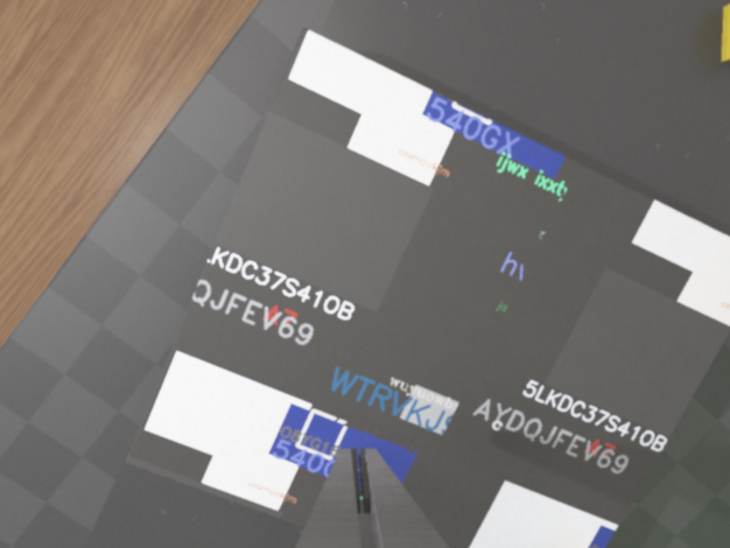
The actual distance between the box at (x=440, y=324) and the point at (x=461, y=266) is close to three centimetres.
Measured from the camera, the box at (x=440, y=324) is twenty-two centimetres away.
The distance from the camera to the point at (x=461, y=266) comes out to twenty-two centimetres.
The actual distance between the point at (x=538, y=423) and the point at (x=63, y=230) is close to one hundred fifteen centimetres.
The direct distance between the point at (x=90, y=300) and the point at (x=576, y=202) works out to twenty-five centimetres.
The distance from the point at (x=271, y=55) to the point at (x=397, y=40) is six centimetres.
